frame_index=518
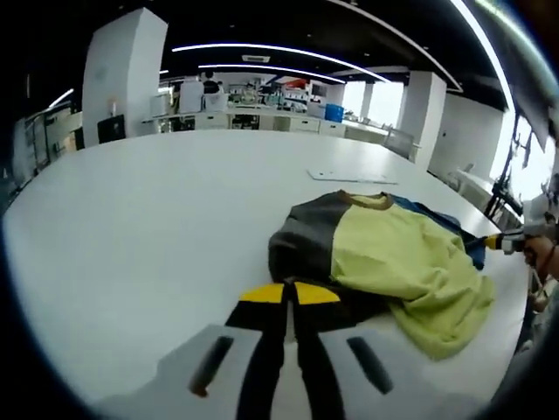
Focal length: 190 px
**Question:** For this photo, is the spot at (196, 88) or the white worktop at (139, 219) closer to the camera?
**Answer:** the white worktop at (139, 219)

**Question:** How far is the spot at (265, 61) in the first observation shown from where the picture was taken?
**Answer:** 14.8 feet or so.

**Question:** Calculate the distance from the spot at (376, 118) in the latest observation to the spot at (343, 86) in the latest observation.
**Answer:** My estimate is 6.3 feet.

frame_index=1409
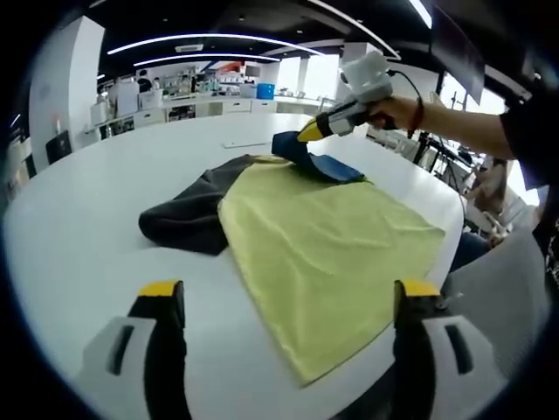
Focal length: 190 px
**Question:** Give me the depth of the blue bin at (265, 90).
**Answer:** I'd say 7.6 feet.

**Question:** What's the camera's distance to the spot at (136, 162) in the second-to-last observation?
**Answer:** 1.4 feet or so.

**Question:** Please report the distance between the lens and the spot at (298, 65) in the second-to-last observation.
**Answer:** Roughly 16.3 feet.

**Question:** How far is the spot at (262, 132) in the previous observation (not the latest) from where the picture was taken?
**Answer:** That's 2.9 feet.

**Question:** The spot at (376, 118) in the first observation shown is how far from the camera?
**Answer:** Roughly 15.5 feet from the viewpoint.

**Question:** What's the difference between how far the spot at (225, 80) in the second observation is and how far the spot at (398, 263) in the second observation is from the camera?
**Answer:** 14.0 feet.

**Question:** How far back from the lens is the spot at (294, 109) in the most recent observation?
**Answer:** It's roughly 9.3 feet from the lens.

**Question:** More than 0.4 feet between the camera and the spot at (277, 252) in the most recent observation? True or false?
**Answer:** true

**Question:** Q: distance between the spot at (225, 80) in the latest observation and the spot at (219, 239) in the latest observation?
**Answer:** Best guess: 19.9 feet.

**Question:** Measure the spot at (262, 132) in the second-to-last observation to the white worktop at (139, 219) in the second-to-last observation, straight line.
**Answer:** Best guess: 2.5 feet.

